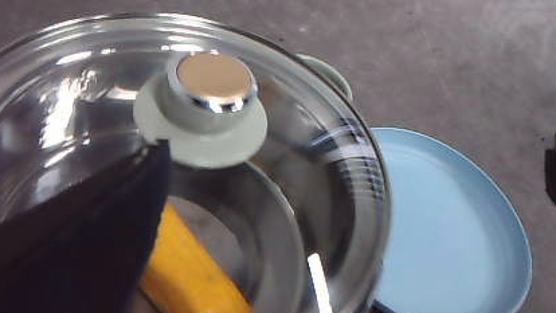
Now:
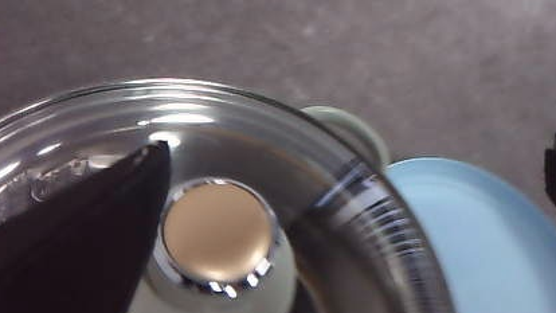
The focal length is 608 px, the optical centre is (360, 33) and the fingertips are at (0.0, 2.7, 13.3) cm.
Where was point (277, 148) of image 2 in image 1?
[261, 77]
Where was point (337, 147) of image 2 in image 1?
[311, 79]
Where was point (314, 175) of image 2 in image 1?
[289, 99]
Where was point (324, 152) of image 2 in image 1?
[301, 83]
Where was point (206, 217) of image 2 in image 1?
[207, 72]
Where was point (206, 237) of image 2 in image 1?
[206, 82]
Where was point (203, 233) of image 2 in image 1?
[204, 79]
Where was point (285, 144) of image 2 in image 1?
[268, 75]
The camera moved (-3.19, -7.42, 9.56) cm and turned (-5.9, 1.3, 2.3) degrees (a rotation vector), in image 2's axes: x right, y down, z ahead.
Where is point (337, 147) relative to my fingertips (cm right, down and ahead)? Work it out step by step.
Match in image 1: (311, 79)
Lens distortion: small
Corrected for the turn = (311, 79) rotated by (5.9, -1.3, -2.3) degrees = (298, 19)
Disparity in y = 19 − 147 = -128 px
Pixels from centre = 19 − 33 = -14 px
Depth = (focal length × move down − pixels from centre × move ahead) / disparity = (608 × (-7.42) − (-14) × 9.56) / (-128) = (-4511.36 − (-133.84)) / (-128) = -4377.52 / (-128) = 34.2 cm
Right of the camera = (x − centre x) × depth / focal length = (337 − 360) × 34.2 / 608 = -1.3 cm
Down from the camera = (y − centre y) × depth / focal length = (147 − 33) × 34.2 / 608 = 6.4 cm
Offset = (right, down, depth) − fingertips = (-1.3, 6.4, 34.2) − (0.0, 2.7, 13.3) = (-1.3, 3.7, 20.9) cm
Between the fingers? no
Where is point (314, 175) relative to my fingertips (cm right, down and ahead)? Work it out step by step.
Match in image 1: (289, 99)
Lens distortion: small
Corrected for the turn = (289, 99) rotated by (5.9, -1.3, -2.3) degrees = (277, 39)
Disparity in y = 39 − 175 = -136 px
Pixels from centre = 39 − 33 = 6 px
Depth = (focal length × move down − pixels from centre × move ahead) / disparity = (608 × (-7.42) − 6 × 9.56) / (-136) = (-4511.36 − 57.36) / (-136) = -4568.72 / (-136) = 33.6 cm
Right of the camera = (x − centre x) × depth / focal length = (314 − 360) × 33.6 / 608 = -2.5 cm
Down from the camera = (y − centre y) × depth / focal length = (175 − 33) × 33.6 / 608 = 7.8 cm
Offset = (right, down, depth) − fingertips = (-2.5, 7.8, 33.6) − (0.0, 2.7, 13.3) = (-2.5, 5.1, 20.3) cm
Between the fingers? no
